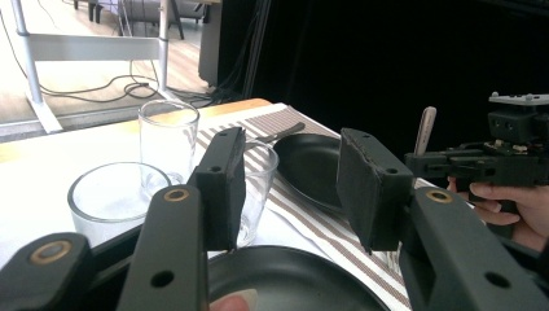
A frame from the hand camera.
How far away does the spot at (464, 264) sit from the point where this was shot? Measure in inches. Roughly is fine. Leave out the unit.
2
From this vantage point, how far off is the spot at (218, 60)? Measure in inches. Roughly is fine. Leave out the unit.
73
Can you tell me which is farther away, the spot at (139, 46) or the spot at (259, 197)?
spot at (139, 46)
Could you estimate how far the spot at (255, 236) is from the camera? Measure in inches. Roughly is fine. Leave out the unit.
13
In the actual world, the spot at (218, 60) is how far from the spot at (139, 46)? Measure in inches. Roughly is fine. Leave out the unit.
21
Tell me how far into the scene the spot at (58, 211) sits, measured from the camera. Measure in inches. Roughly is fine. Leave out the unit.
12
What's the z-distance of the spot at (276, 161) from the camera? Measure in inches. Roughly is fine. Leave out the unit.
10
